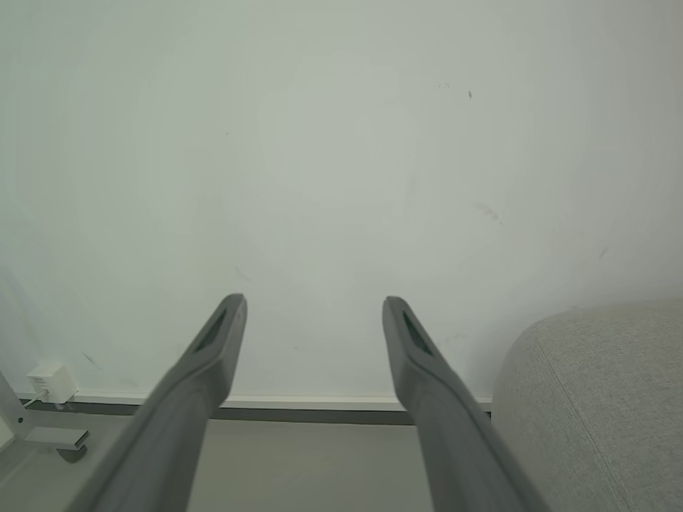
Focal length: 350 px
If you measured straight from pixel (573,257) to pixel (526,188) with a ruler, what would you get, in cm? Use a full sentence.
The real-world distance between pixel (573,257) and pixel (526,188) is approximately 13.4cm.
Along the viewing direction, how far away is pixel (573,257), in cm? Use a full sentence.
The depth of pixel (573,257) is 54.3cm.
Depth estimate for pixel (87,224), please. I need it in cm. Use a full sentence.
The photo places pixel (87,224) at a depth of 65.0cm.
How far is it from pixel (50,441) over to pixel (25,35), in cm? Use a full sentence.
As the crow flies, pixel (50,441) to pixel (25,35) is 81.1cm.
Are the camera and pixel (526,188) more than 100cm apart?
No.
farther from camera: pixel (50,441) or pixel (25,35)? Use a full sentence.
Depth comparison of pixel (50,441) and pixel (25,35): the farther is pixel (50,441).
Looking at this photo, what's the depth of pixel (288,404), in cm? Use a full sentence.
The distance between the lens and pixel (288,404) is 73.2cm.
Would pixel (172,441) be more than 2.6cm from the camera in this shot?
Yes.
